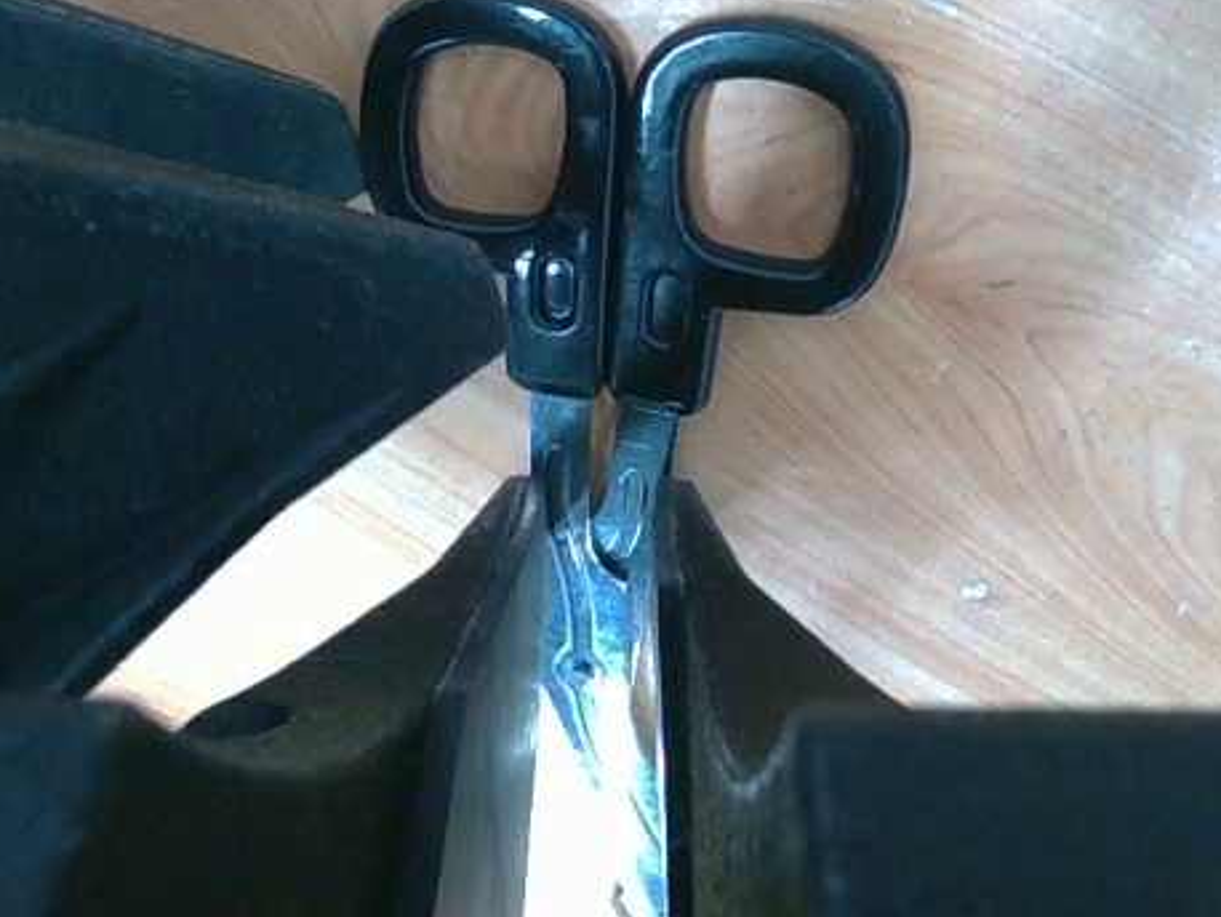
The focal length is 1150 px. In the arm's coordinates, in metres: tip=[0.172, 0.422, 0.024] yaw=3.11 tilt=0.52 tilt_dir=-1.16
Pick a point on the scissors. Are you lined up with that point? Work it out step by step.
Scissors: at (622, 278)
Going straight down, the gripper lands at: (602, 508)
Offset right in the picture ≈ 0.003 m
Offset up in the picture ≈ 0.032 m
Picture right, in the arm's axes = (cos(yaw), sin(yaw)) = (cos(3.11), sin(3.11)) = (-1.000, 0.032)
Picture up, in the arm's axes = (-sin(yaw), cos(yaw)) = (-0.032, -1.000)
Move = offset right × picture right + offset up × picture up = 0.003 × (-1.000, 0.032) + 0.032 × (-0.032, -1.000) = (-0.004, -0.032) m
Target = tip + move = (0.172, 0.422) + (-0.004, -0.032) = (0.168, 0.390) m
Distance to move = √((-0.004)² + (-0.032)²) = 0.032 m
Lined up (within 0.02 m)? 0.032 ≥ 0.02, so no
